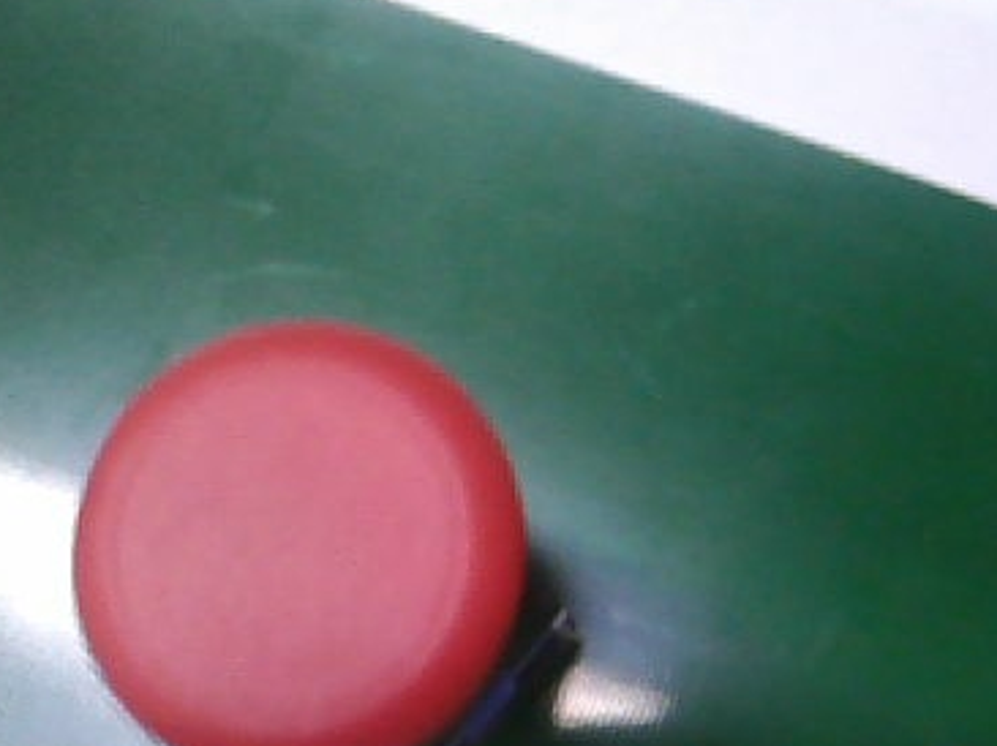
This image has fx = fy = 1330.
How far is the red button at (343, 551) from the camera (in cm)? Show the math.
Physical size ≈ 3.0 cm
Endpoints: (77, 551), (527, 551)
Size in the image = 527 − 77 = 450 px
Depth = focal length × physical size / size in the image = 1330 × 3.0 / 450 = 8.9 cm
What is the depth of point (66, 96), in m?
0.192
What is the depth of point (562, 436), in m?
0.182
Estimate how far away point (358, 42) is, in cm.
19.2
